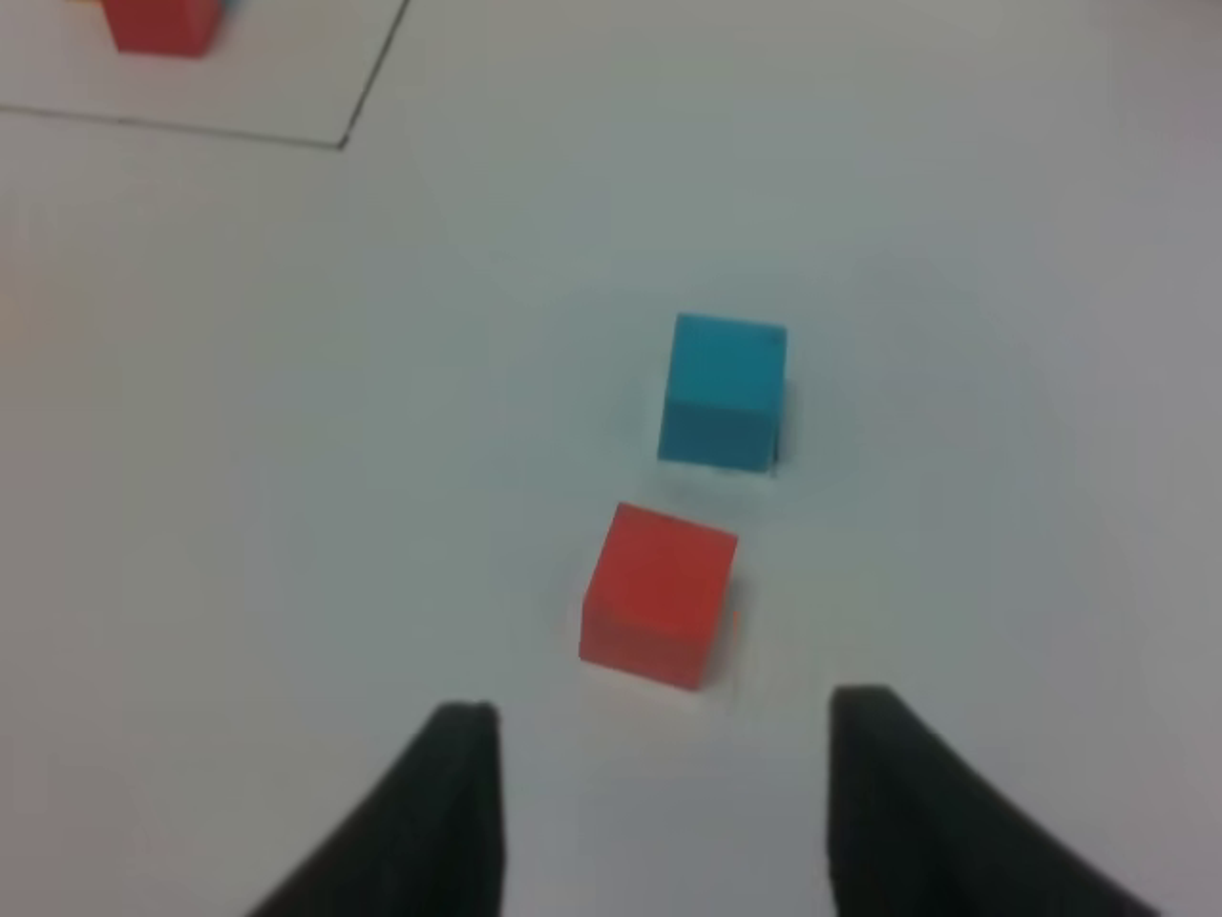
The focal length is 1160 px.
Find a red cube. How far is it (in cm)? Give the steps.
Position in the image: (661, 593)
Edge pixels: (635, 674), (678, 517)
Size in pixels = sqrt((678 - 635)^2 + (674 - 517)^2) = 163 px
Actual size ≈ 5.2 cm
Distance = focal length * actual size / size in pixels = 1160 * 5.2 / 163 = 37.0 cm
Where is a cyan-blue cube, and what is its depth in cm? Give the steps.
Position in the image: (726, 392)
Edge pixels: (716, 466), (735, 320)
Size in pixels = sqrt((735 - 716)^2 + (466 - 320)^2) = 147 px
Actual size ≈ 5.3 cm
Distance = focal length * actual size / size in pixels = 1160 * 5.3 / 147 = 41.8 cm
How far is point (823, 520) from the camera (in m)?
0.421
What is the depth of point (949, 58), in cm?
59.5
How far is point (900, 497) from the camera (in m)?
0.429
